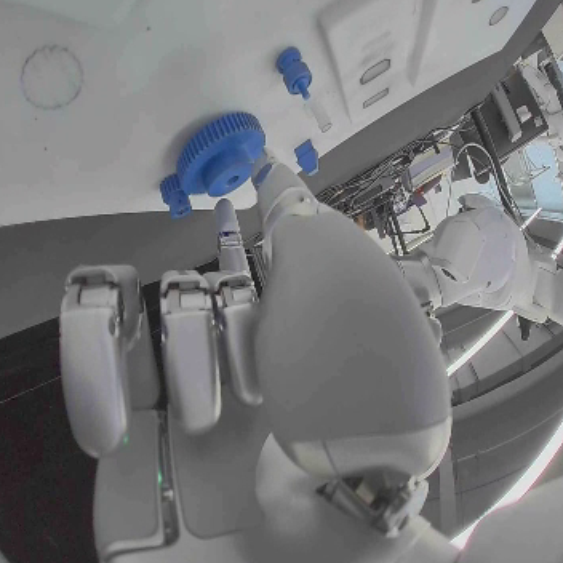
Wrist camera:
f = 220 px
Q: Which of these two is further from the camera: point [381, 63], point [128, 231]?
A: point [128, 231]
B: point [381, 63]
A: A
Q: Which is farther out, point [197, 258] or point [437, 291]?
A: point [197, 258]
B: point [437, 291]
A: A
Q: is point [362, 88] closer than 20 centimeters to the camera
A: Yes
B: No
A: A
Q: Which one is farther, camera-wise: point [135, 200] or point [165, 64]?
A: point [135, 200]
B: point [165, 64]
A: A
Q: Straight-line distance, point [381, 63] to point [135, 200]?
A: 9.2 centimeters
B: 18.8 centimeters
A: B
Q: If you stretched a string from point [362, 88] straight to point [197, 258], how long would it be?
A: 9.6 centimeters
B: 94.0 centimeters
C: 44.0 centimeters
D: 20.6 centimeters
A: C
